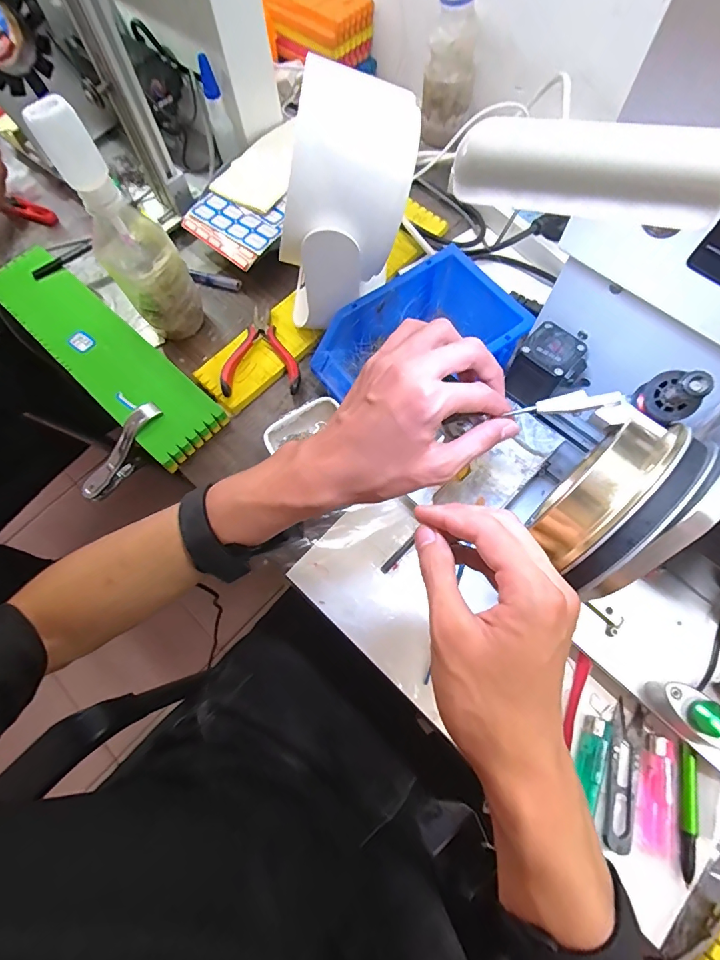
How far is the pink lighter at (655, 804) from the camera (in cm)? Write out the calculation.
Edges: (654, 734), (654, 856)
True size parallel to the image plane ≈ 9.3 cm
Size in the image = 856 − 734 = 122 px
Focal length ≈ 440 px
Depth = focal length × true size / size in the image = 440 × 9.3 / 122 = 33.5 cm
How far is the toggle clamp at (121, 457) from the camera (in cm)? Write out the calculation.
Edges: (155, 404), (90, 500)
True size parallel to the image plane ≈ 12.0 cm
Size in the image = √((155 − 90)² + (500 − 404)²) = 116 px
Depth = focal length × true size / size in the image = 440 × 12.0 / 116 = 45.5 cm
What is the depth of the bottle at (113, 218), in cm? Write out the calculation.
Edges: (26, 106), (196, 332)
True size parallel to the image plane ≈ 26.0 cm
Size in the image = √((196 − 26)² + (332 − 106)²) = 283 px
Depth = focal length × true size / size in the image = 440 × 26.0 / 283 = 40.4 cm
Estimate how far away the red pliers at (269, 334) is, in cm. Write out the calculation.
Edges: (268, 310), (226, 398)
True size parallel to the image plane ≈ 10.5 cm
Size in the image = √((268 − 226)² + (398 − 310)²) = 98 px
Depth = focal length × true size / size in the image = 440 × 10.5 / 98 = 47.1 cm
